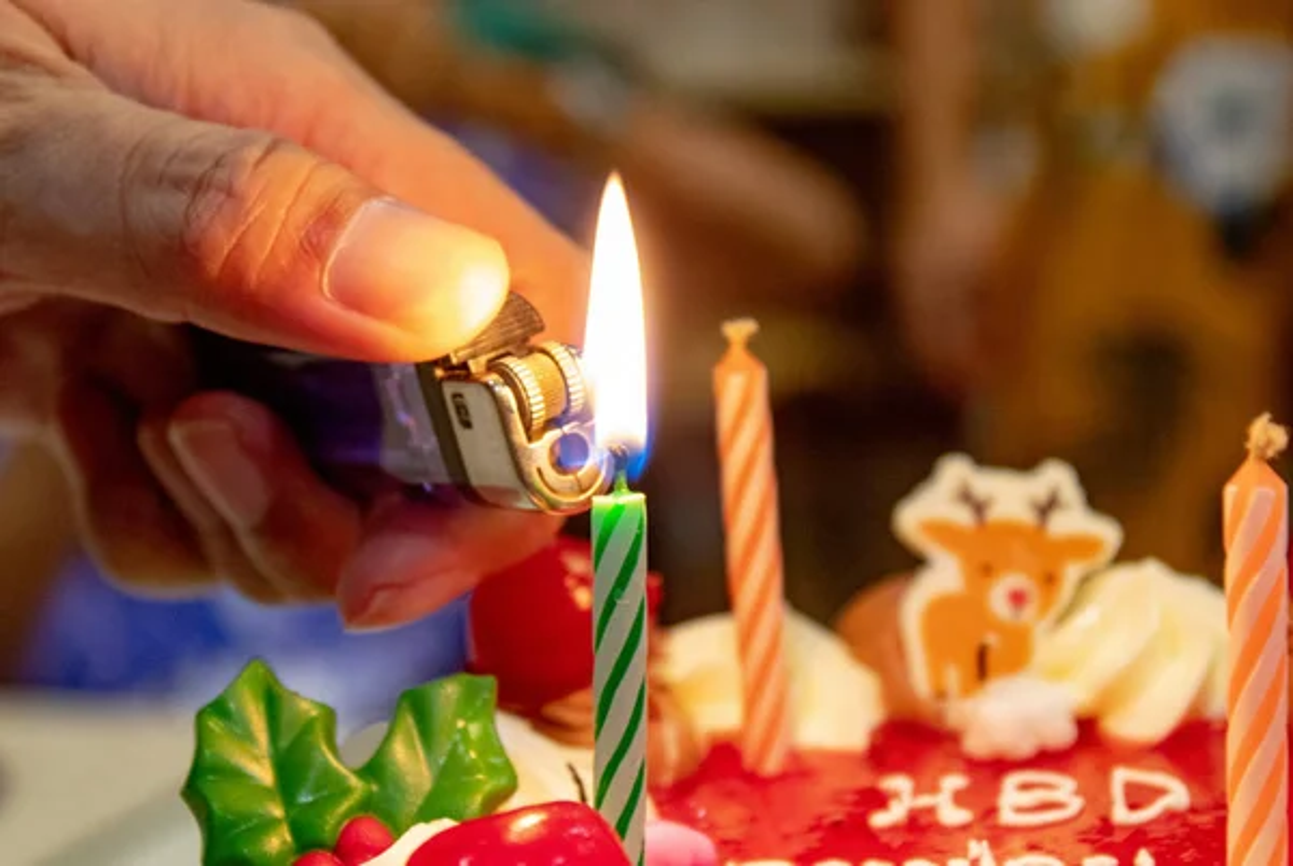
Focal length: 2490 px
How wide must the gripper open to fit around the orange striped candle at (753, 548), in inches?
The orange striped candle at (753, 548) is roughly 0.2 inches across.

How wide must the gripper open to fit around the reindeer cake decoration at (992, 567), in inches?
The reindeer cake decoration at (992, 567) is roughly 0.9 inches across.

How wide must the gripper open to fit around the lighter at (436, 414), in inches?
The lighter at (436, 414) is roughly 0.8 inches across.

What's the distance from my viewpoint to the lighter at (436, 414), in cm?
The distance between the lens and the lighter at (436, 414) is 25.5 centimeters.

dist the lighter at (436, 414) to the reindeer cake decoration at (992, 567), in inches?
distance from the lighter at (436, 414) to the reindeer cake decoration at (992, 567) is roughly 2.9 inches

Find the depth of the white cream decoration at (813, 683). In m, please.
From the viewpoint of this photo, the white cream decoration at (813, 683) is 0.303 meters away.

